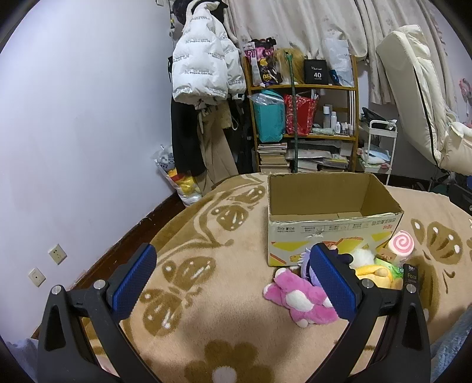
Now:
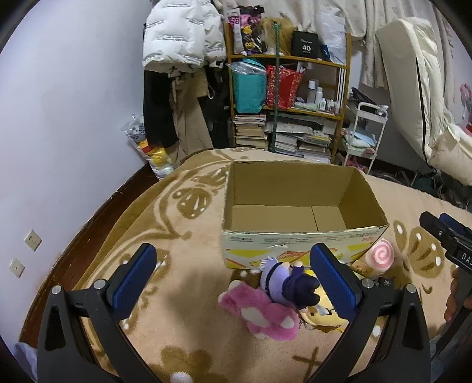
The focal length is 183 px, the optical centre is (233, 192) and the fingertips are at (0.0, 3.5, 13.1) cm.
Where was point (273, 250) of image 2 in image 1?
[311, 240]
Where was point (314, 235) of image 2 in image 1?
[343, 221]
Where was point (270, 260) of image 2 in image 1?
[308, 252]
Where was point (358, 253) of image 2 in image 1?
[382, 243]
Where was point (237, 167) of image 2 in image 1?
[273, 180]
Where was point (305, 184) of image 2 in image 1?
[330, 192]
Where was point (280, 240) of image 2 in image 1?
[317, 229]
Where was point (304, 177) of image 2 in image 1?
[329, 185]
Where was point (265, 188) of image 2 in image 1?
[296, 198]
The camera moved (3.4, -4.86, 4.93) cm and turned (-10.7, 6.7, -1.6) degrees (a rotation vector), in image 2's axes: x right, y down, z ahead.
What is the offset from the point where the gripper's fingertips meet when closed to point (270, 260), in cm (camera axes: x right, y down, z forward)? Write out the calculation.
Match in image 1: (308, 252)
Lens distortion: significant, but it mostly cancels in the depth
Corrected for the turn = (308, 252) rotated by (10.7, -6.7, 1.6) degrees = (280, 216)
Disparity in y = 216 - 260 = -44 px
Pixels from centre = 216 - 192 = 24 px
Depth = (focal length · move down - pixels from centre · move ahead) / disparity = (183 · (-4.86) - 24 · 4.93) / (-44) = (-889.38 - 118.32) / (-44) = -1007.7 / (-44) = 22.9 cm
Right of the camera ≈ 5.1 cm
Down from the camera ≈ 9.2 cm
Offset = (right, down, depth) - fingertips = (5.1, 9.2, 22.9) - (0.0, 3.5, 13.1) = (5.1, 5.7, 9.8) cm
Would closing now pinch that exact spot? no
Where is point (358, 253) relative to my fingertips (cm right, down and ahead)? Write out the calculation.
Match in image 1: (382, 243)
Lens distortion: too large to triangulate
Estimated depth ≈ 24.2 cm
Right of the camera ≈ 21.2 cm
Down from the camera ≈ 10.3 cm
Offset = (right, down, depth) - fingertips = (21.2, 10.3, 24.2) - (0.0, 3.5, 13.1) = (21.2, 6.8, 11.1) cm
Would closing now pinch that exact spot? no
